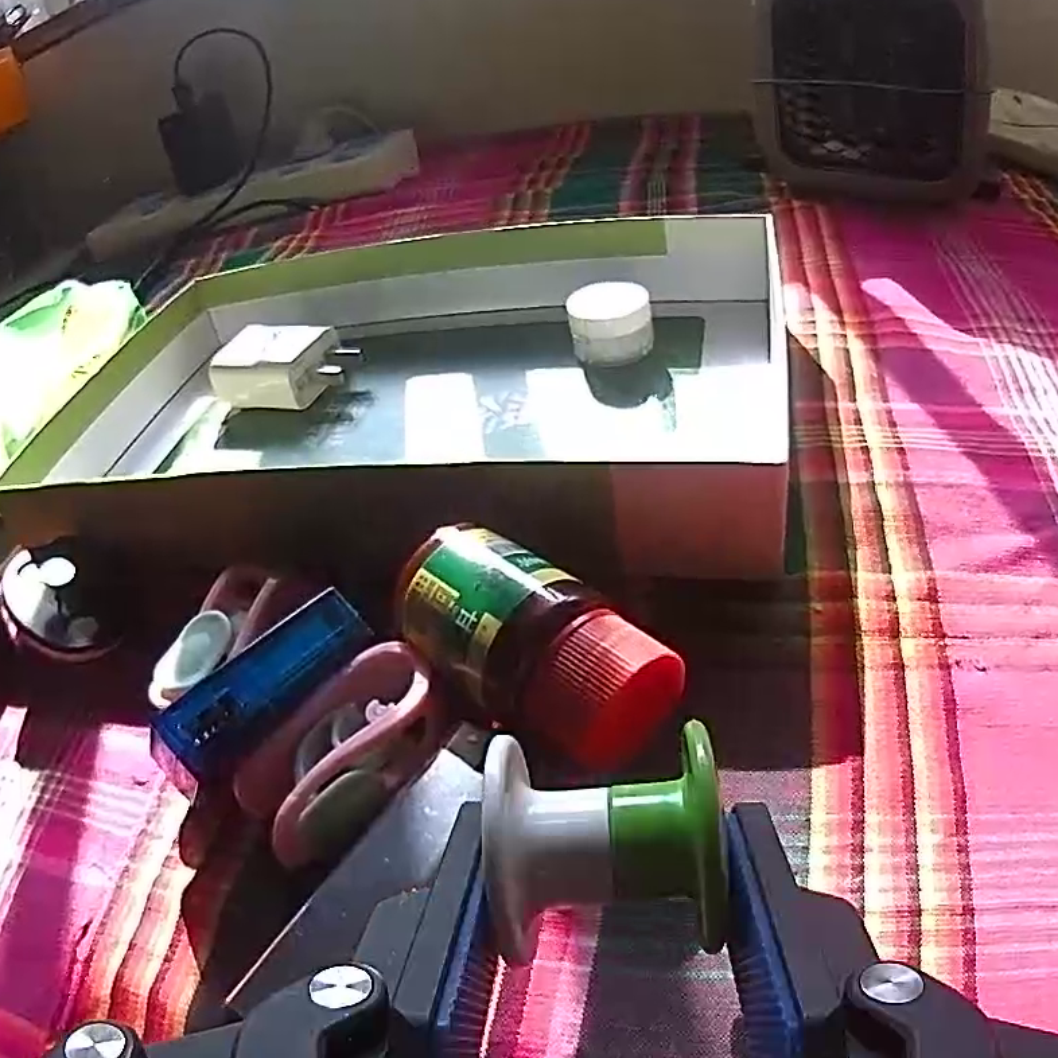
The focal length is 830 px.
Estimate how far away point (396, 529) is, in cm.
19.7
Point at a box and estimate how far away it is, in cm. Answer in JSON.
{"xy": [658, 466], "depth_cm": 17.2}
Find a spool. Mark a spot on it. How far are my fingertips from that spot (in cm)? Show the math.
Where the fingertips would meet: pixel (611, 847), depth ≈ 12.9 cm
Spool: pixel (598, 843), depth ≈ 10.2 cm
Forward = object depth − fingertip depth = 10.2 − 12.9 = -2.7 cm
Right of the fingertips ≈ -0.2 cm
Down from the fingertips ≈ -0.8 cm
Straight-line distance = √(forward² + right² + down²) = √((-2.7)² + (-0.2)² + (-0.8)²) = 2.8 cm
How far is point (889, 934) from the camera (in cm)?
13.2
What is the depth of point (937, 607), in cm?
18.1
